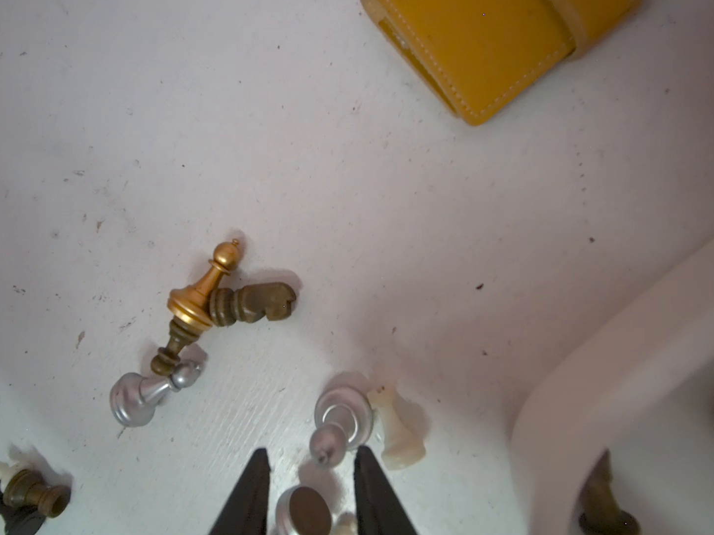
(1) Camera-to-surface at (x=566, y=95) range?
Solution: about 5.7 inches
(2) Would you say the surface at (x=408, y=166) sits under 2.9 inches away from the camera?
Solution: no
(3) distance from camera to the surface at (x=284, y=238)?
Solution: about 6.2 inches
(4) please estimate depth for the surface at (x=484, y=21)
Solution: about 5.4 inches
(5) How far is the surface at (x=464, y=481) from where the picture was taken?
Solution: about 5.5 inches
